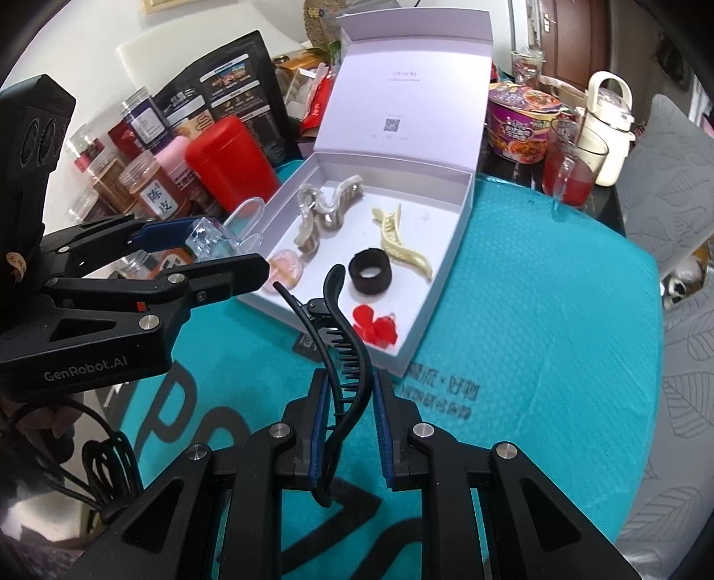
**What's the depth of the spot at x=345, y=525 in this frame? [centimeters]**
It's about 18.5 centimeters away.

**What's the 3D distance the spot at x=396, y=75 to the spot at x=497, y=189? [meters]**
Best guess: 0.208 meters.

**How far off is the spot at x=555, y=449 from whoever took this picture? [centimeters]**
It's 16.7 centimeters away.

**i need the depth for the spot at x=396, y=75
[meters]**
0.273 meters or so.

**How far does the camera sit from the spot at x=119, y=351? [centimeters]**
Roughly 6.0 centimeters.

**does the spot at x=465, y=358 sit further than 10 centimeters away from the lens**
yep

